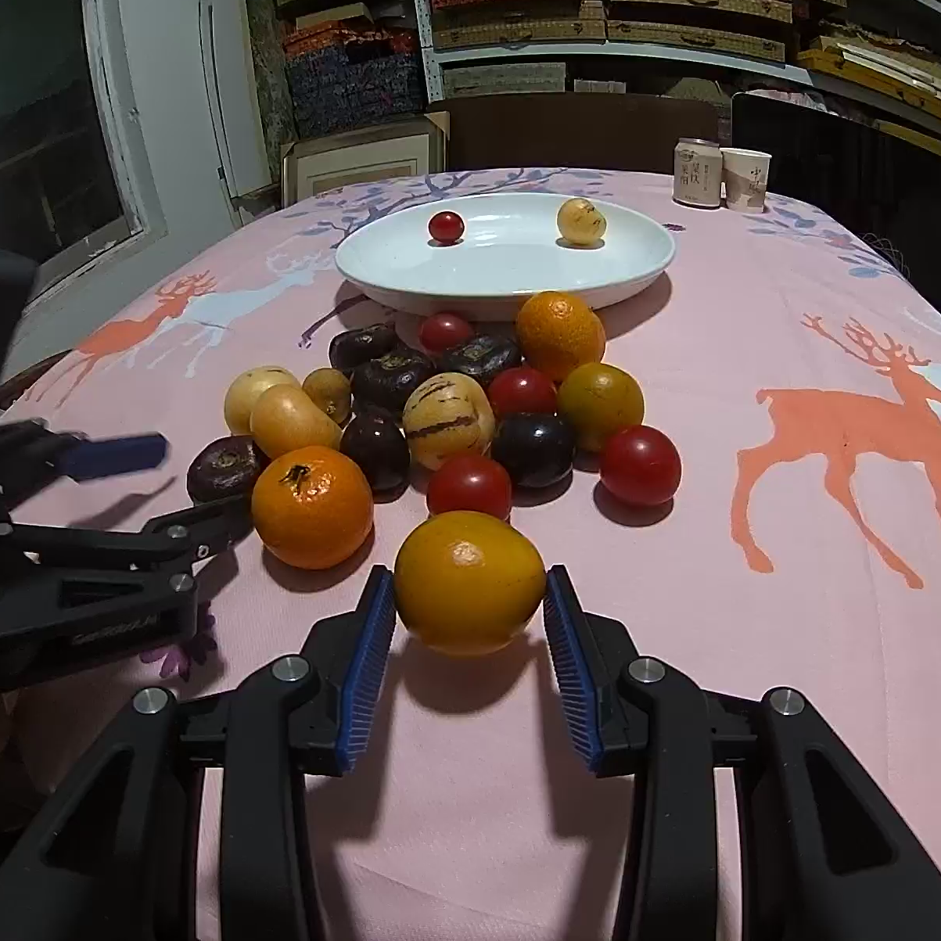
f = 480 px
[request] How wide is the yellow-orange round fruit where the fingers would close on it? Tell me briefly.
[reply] roughly 3.6 centimetres
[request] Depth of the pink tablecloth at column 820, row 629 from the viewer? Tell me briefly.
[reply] I'd say 12.5 centimetres.
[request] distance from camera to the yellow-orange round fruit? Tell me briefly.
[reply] Close to 10.6 centimetres.
